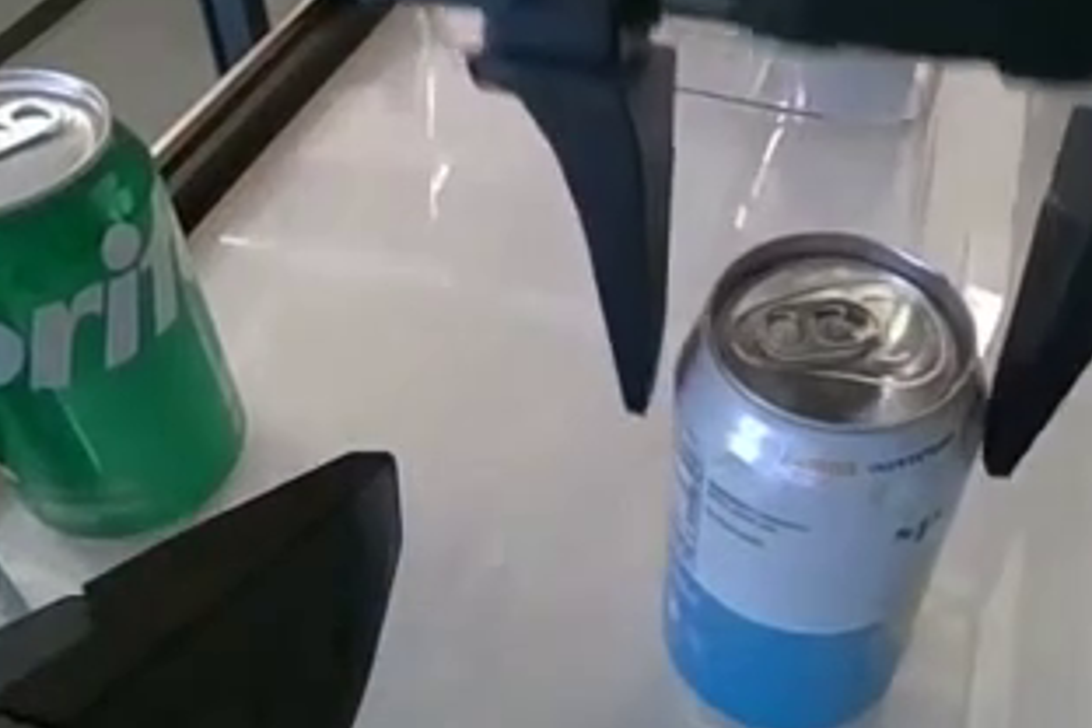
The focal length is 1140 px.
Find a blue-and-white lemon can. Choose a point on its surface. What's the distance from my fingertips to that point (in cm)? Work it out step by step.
Where the fingertips would meet: pixel (782, 509), depth ≈ 11.0 cm
Blue-and-white lemon can: pixel (824, 530), depth ≈ 22.1 cm
Ahead = object depth − fingertip depth = 22.1 − 11.0 = 11.1 cm
Right of the fingertips ≈ 1.9 cm
Down from the fingertips ≈ 2.3 cm
Total distance = √(ahead² + right² + down²) = √(11.1² + 1.9² + 2.3²) = 11.5 cm
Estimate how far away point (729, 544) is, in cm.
23.4
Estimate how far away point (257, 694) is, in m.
0.079
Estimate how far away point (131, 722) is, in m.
0.064
